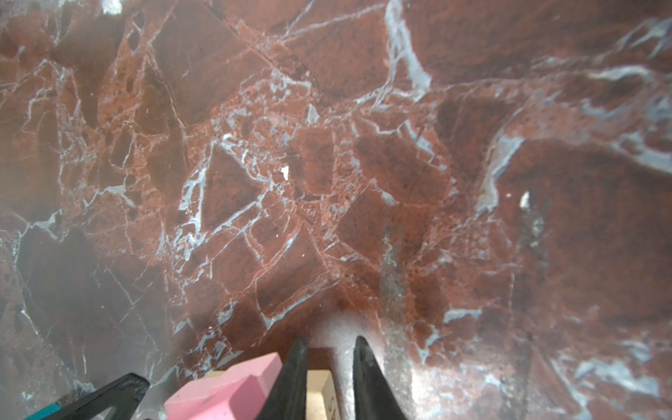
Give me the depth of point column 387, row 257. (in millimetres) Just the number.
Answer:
107
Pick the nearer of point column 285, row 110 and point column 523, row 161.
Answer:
point column 523, row 161
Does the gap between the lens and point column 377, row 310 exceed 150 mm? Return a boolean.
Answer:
false
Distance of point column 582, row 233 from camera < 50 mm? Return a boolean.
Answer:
false
